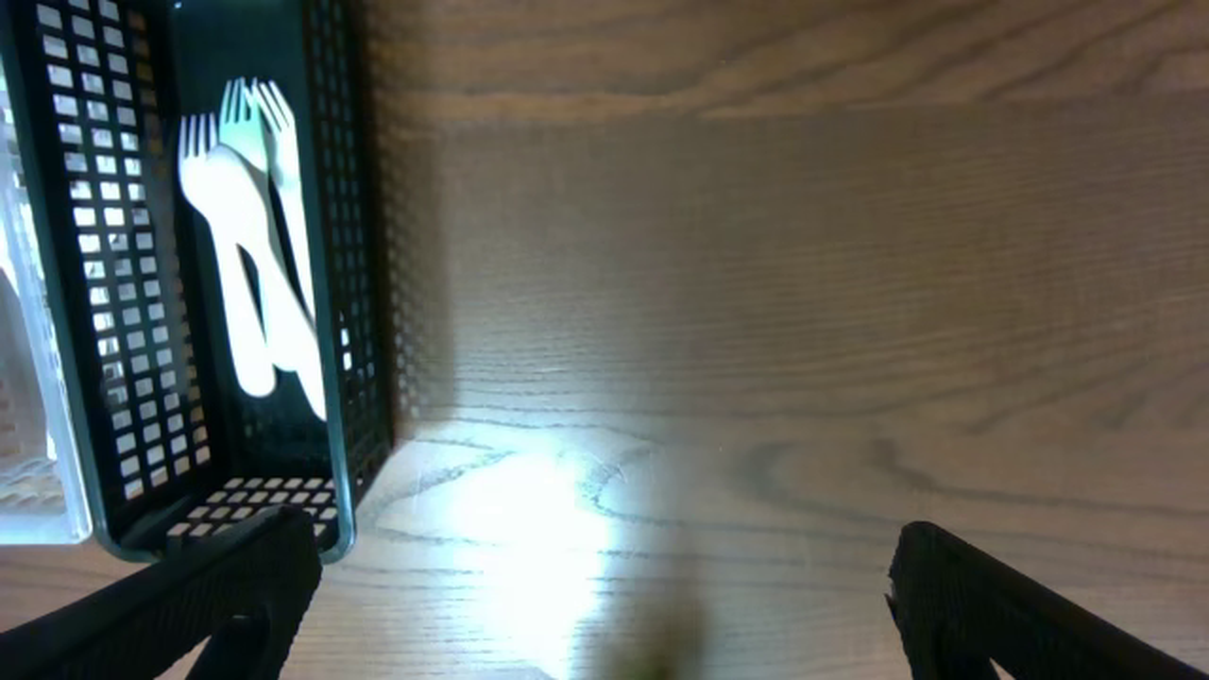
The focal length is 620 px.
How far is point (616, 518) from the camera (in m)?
0.366
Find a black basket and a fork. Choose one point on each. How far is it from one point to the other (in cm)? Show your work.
Black basket: pixel (199, 454), depth ≈ 34.5 cm
Fork: pixel (199, 131), depth ≈ 32.6 cm
Difference across the image ≈ 17.7 cm
Depth difference = 34.5 - 32.6 = 1.9 cm
Straight-line distance = sqrt(difference across the image^2 + depth difference^2) = sqrt(17.7^2 + 1.9^2) = 17.8 cm
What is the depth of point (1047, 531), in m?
0.351
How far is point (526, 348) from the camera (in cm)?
35.0
